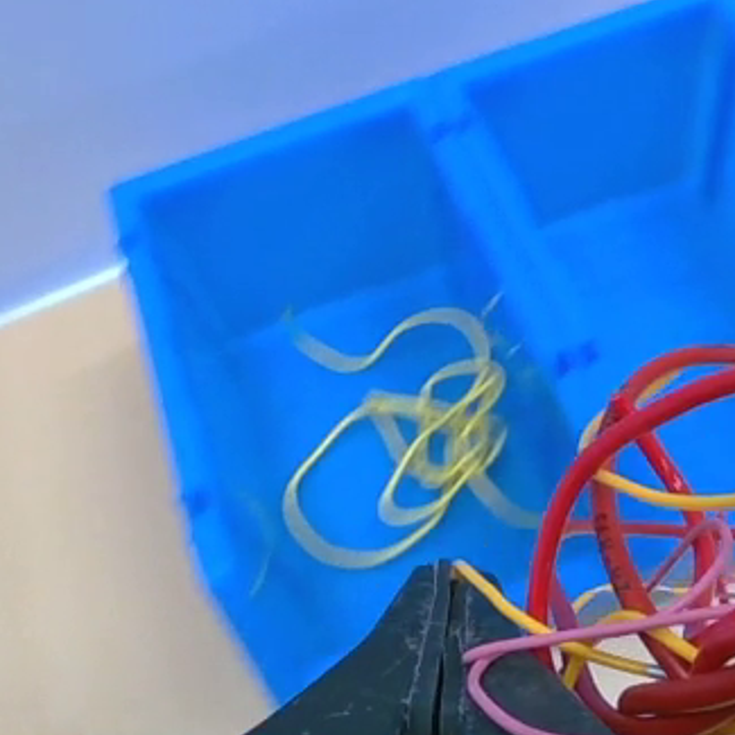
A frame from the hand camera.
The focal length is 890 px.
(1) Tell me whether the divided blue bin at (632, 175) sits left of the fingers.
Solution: No.
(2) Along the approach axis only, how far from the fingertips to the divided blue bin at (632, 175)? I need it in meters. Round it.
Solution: Roughly 0.35 m ahead of the tips.
